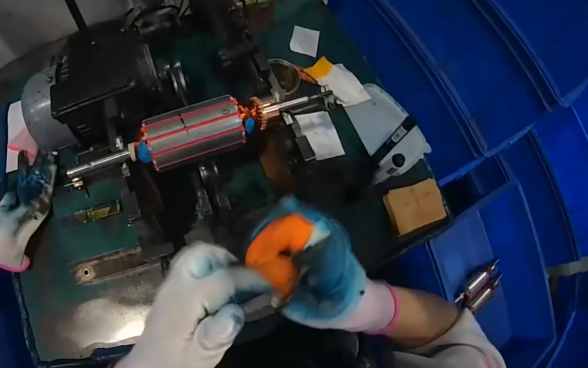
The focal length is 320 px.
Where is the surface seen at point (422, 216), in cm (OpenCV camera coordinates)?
(20.4, 5.2, 47.2)

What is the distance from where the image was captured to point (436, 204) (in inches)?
18.90

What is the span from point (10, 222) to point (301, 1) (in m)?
0.677

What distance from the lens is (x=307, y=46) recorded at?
0.550 meters

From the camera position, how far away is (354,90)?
510 mm

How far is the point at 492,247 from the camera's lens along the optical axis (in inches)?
29.63

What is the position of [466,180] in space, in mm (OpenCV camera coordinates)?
(621, -1, 1024)

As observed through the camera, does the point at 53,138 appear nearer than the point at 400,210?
Yes

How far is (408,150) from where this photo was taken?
50.2 centimetres

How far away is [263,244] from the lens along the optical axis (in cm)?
18.9

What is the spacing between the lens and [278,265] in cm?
19.2

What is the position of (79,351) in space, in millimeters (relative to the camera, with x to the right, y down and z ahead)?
(-287, 251, 333)

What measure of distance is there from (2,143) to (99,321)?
1.164ft

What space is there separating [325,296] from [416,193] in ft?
1.114

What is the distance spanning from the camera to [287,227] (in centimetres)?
19.1

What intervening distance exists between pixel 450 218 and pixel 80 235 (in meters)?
0.565

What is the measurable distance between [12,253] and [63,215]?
0.104 m

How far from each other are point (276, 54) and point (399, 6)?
23.9 cm

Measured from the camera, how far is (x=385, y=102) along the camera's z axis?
51.7 cm
